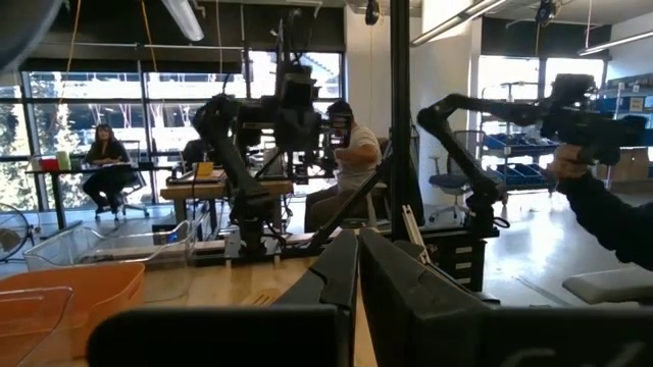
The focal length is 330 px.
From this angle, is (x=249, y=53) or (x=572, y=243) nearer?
(x=572, y=243)

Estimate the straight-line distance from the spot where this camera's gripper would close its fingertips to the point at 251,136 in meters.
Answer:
0.466

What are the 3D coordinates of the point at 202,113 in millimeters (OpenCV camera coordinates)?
(-304, -176, 795)

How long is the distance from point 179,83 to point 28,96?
5.345 feet

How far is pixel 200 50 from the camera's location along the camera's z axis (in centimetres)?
398.8

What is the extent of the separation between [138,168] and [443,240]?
12.606ft

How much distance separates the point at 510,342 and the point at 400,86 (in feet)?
2.574

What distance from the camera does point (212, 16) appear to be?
3.974 meters

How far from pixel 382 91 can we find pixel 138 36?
2.980 metres

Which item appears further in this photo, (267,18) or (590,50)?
(590,50)

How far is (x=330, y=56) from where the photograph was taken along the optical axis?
4.174 meters

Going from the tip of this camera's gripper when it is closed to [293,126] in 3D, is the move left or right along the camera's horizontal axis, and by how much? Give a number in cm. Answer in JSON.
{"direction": "left", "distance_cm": 6.4}

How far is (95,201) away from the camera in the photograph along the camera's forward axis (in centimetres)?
370.6

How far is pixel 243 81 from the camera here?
4.100 m

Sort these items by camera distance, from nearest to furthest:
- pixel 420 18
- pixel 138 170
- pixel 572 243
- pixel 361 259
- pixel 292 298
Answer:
1. pixel 292 298
2. pixel 361 259
3. pixel 572 243
4. pixel 138 170
5. pixel 420 18

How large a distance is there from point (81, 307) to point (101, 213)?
155.03 inches

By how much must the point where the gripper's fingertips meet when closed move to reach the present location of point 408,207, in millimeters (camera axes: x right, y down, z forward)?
(185, 32, 699)

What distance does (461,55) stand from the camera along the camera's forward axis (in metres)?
4.081

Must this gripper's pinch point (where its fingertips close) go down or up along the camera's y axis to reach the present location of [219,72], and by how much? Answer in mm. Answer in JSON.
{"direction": "up", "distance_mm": 1422}

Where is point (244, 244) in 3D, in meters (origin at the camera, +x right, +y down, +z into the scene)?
(-0.194, 0.133, 0.763)

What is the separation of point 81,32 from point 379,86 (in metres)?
3.525

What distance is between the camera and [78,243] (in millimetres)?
647

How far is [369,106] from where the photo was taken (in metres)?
4.141

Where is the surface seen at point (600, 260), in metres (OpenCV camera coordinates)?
(2.330, 0.633, 2.801)

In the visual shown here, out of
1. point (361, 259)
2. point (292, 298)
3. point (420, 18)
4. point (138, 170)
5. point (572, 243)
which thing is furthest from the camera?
point (420, 18)

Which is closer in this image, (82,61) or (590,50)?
(82,61)

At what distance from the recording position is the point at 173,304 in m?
0.568
